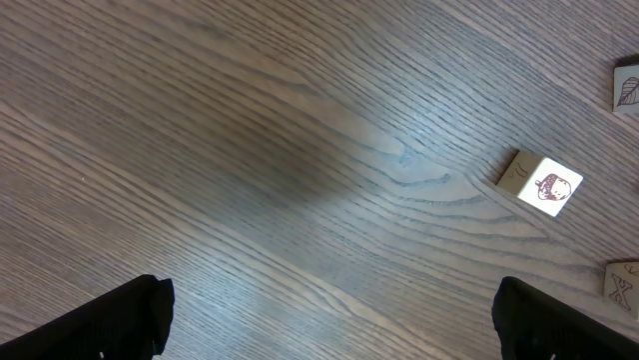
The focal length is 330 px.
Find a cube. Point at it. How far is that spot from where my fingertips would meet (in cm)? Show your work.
Where the fingertips would meet: pixel (317, 295), depth ≈ 9.5 cm
Cube: pixel (537, 180), depth ≈ 20.6 cm
Ahead = object depth - fingertip depth = 20.6 - 9.5 = 11.1 cm
Right of the fingertips ≈ 14.0 cm
Down from the fingertips ≈ -3.4 cm
Total distance = √(ahead² + right² + down²) = √(11.1² + 14.0² + (-3.4)²) = 18.2 cm
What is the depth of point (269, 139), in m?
0.23
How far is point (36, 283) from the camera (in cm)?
26.2
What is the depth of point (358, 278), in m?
0.26
